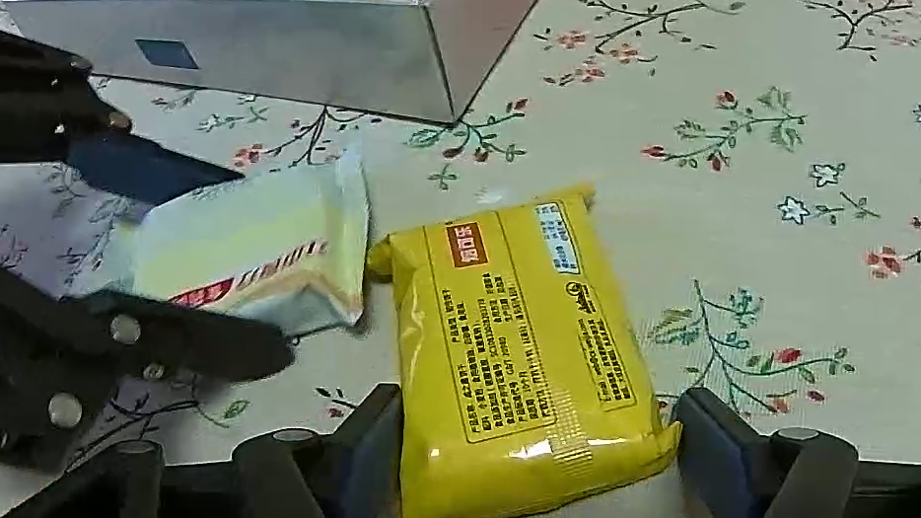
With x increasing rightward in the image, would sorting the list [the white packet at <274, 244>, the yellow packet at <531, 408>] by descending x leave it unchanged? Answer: no
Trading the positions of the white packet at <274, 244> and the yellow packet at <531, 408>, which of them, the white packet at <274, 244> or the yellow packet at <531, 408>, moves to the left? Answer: the yellow packet
